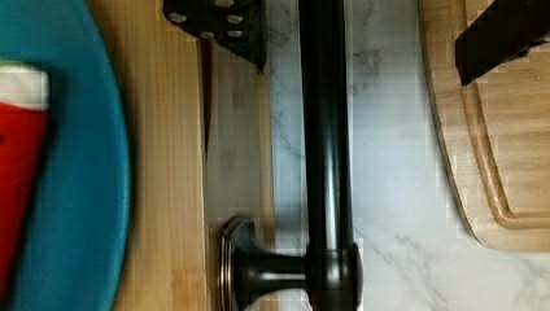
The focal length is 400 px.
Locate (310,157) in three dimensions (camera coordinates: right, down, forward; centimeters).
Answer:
(1.4, 0.3, 19.2)

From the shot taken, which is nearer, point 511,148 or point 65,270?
point 65,270

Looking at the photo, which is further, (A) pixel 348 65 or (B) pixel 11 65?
(A) pixel 348 65

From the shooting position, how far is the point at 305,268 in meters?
0.19

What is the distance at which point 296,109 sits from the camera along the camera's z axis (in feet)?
0.92

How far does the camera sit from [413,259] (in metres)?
0.27

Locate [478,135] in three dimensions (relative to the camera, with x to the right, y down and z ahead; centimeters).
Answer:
(11.9, -1.0, 24.3)

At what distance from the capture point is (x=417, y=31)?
263mm

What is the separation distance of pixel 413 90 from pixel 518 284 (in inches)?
5.51

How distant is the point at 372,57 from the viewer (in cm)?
27.0

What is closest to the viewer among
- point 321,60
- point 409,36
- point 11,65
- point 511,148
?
point 11,65

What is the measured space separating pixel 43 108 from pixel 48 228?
0.05 m

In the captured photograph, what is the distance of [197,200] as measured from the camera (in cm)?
15.8

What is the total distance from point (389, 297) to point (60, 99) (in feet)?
0.75

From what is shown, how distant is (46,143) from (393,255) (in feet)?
0.70

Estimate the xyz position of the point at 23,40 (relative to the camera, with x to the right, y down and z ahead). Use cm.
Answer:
(-10.5, -4.5, 16.4)

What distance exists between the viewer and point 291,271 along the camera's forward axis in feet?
0.63

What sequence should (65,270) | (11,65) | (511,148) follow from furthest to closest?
(511,148), (65,270), (11,65)

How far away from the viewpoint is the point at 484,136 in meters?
0.24

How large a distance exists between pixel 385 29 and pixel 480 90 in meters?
0.07

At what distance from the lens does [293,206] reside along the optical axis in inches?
11.09

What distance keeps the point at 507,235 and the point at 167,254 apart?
0.648ft

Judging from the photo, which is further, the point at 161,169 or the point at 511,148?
the point at 511,148
